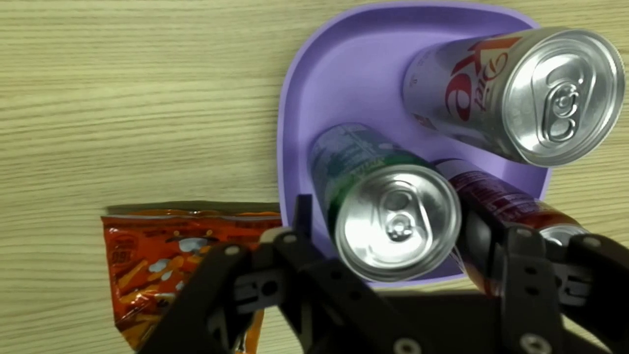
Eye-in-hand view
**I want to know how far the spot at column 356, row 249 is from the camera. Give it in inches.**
5.8 in

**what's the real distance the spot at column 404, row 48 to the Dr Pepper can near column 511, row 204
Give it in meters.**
0.114 m

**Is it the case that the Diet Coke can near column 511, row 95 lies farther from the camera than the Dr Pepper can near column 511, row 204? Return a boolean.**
False

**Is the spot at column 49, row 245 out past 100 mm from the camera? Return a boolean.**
True

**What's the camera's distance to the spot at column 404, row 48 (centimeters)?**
22.8 cm

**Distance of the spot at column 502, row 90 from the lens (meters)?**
0.139 m

